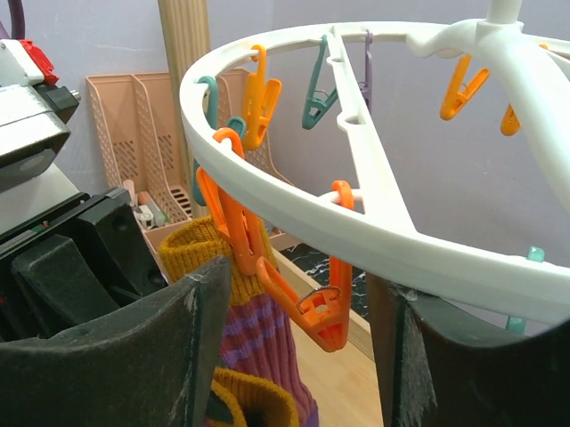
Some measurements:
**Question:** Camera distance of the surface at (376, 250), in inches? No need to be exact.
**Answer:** 4 inches.

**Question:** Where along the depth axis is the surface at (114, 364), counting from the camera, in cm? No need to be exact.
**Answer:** 6 centimetres.

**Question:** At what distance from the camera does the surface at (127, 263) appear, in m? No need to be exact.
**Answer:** 0.19 metres.

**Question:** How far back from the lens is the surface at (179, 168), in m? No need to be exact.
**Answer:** 0.91 metres.

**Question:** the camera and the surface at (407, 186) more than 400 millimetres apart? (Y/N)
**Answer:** Y.

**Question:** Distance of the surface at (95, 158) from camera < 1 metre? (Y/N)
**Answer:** Y.

